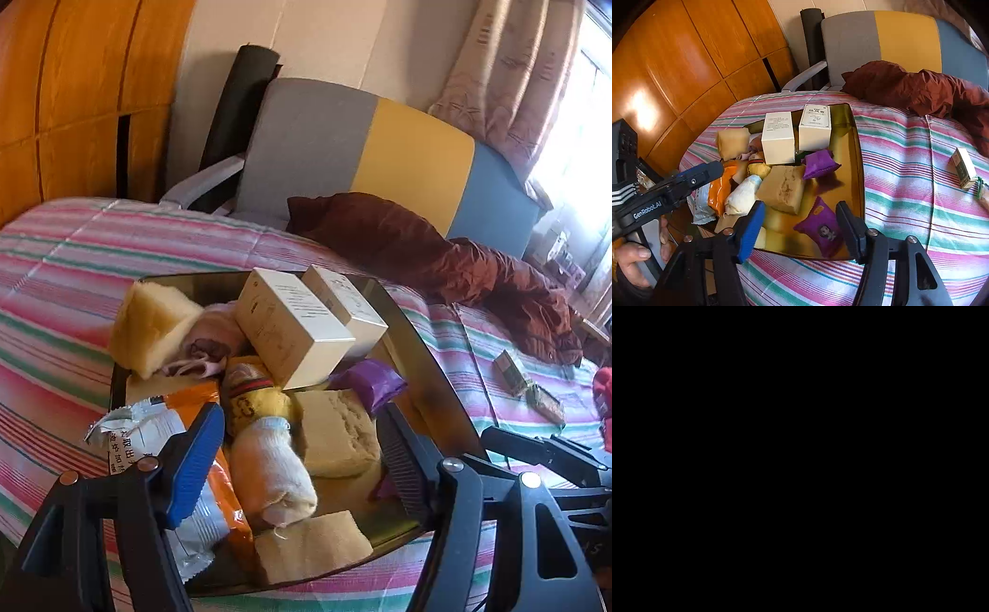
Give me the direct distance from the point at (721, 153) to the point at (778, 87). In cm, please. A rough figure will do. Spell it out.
One hundred eleven centimetres.

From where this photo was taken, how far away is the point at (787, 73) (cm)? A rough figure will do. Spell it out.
One hundred seventeen centimetres.

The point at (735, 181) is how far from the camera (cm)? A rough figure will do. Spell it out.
Twenty-four centimetres.

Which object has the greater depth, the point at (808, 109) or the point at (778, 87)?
The point at (778, 87).

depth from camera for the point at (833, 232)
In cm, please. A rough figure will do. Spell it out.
Fifteen centimetres.

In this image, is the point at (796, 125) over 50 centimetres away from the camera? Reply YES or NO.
NO.

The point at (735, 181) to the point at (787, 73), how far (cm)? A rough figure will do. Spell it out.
One hundred twenty-nine centimetres.

